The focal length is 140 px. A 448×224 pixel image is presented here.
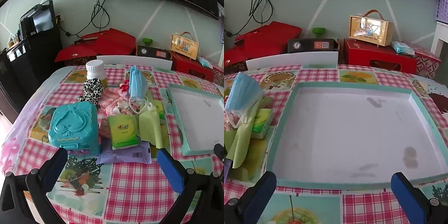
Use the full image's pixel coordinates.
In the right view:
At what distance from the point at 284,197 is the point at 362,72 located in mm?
408

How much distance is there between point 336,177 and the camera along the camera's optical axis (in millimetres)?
178

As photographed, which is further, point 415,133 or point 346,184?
point 415,133

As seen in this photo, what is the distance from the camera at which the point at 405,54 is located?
1.857ft

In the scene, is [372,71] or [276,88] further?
[372,71]

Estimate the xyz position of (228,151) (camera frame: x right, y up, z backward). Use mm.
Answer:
(-187, -62, -179)

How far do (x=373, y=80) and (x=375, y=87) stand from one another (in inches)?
3.50

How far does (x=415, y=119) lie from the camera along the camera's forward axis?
27.8 centimetres

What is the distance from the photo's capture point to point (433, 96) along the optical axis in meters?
0.367

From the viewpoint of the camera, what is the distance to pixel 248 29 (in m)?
0.628

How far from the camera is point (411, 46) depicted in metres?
0.620

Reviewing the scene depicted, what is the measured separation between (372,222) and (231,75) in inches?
26.17

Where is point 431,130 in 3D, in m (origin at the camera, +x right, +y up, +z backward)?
(0.198, -0.031, -0.235)

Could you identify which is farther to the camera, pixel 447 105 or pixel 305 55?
pixel 305 55

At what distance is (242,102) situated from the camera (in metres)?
0.227

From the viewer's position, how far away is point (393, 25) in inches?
21.70

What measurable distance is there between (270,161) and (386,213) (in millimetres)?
176
